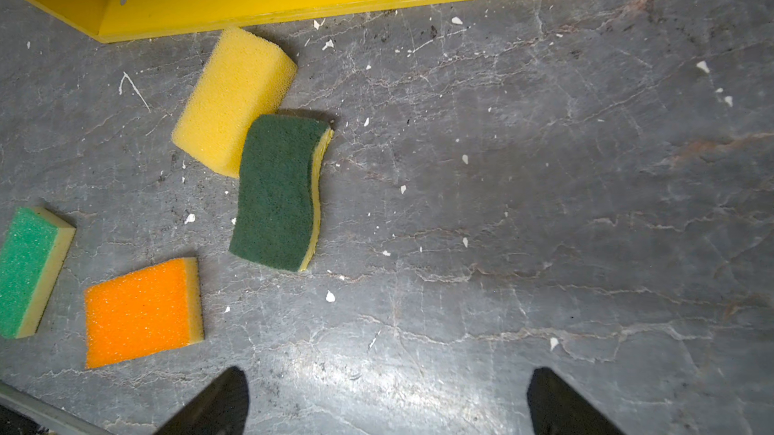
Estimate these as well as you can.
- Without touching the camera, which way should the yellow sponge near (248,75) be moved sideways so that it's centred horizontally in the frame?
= right
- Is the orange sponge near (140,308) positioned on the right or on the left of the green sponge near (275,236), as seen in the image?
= left
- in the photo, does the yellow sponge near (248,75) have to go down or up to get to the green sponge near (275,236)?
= down
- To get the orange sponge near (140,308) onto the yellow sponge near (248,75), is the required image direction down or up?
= up
